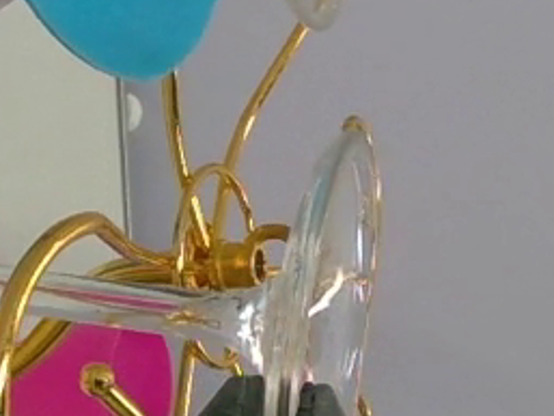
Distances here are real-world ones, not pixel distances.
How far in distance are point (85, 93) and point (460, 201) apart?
0.37 metres

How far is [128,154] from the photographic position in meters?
0.97

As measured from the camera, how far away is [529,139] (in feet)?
2.92

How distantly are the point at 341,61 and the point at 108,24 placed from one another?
78.6 centimetres

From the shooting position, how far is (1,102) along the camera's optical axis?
28.81 inches

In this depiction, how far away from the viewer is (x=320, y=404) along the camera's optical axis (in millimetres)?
125

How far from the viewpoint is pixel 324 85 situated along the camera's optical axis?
0.94m

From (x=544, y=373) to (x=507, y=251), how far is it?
0.12 m

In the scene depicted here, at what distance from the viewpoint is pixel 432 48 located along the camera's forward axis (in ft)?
3.01

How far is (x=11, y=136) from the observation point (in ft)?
2.44

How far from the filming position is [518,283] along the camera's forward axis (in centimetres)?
89.0

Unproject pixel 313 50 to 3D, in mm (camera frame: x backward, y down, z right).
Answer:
(-947, -155, 38)

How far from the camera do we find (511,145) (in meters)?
0.90

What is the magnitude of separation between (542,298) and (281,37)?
0.37 metres

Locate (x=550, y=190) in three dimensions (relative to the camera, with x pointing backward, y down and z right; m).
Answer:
(-0.885, -0.015, 0.262)

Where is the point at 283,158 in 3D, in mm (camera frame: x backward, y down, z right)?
(-952, -48, 7)
